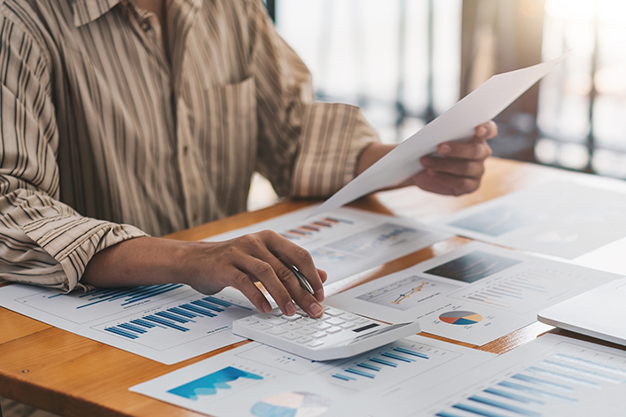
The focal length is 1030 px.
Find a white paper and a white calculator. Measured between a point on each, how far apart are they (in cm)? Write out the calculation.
White paper: at (471, 293), depth ≈ 117.2 cm
White calculator: at (321, 332), depth ≈ 104.5 cm
Difference in the image plane ≈ 17.3 cm
Depth difference = 117.2 - 104.5 = 12.7 cm
Straight-line distance = √(difference in the image plane² + depth difference²) = √(17.3² + 12.7²) = 21.5 cm
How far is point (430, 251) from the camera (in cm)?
132.2
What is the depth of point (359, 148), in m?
1.581
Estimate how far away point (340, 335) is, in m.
1.036
